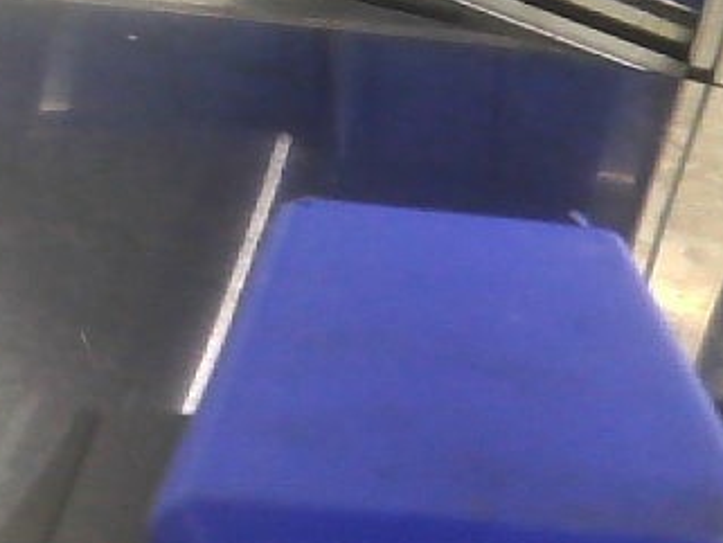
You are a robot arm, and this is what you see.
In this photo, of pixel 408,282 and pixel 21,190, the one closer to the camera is pixel 408,282.
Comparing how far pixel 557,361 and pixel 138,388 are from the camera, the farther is pixel 138,388.
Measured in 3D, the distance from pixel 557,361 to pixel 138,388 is 0.338 m.
